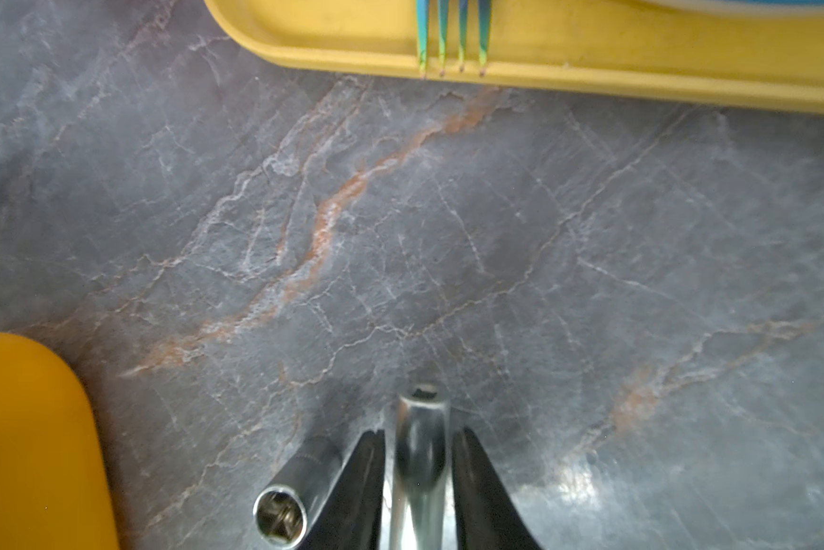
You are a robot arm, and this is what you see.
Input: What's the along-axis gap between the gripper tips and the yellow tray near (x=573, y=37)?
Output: 0.050m
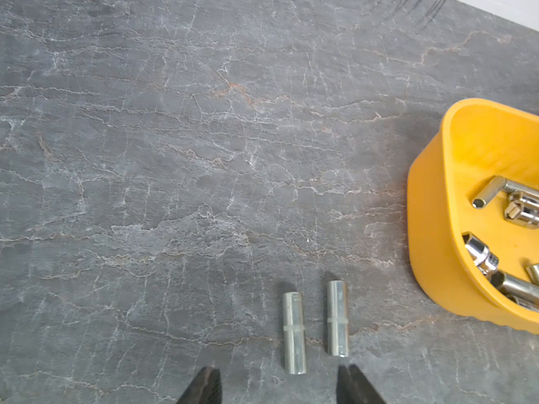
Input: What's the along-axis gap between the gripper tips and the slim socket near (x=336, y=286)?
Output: 0.095m
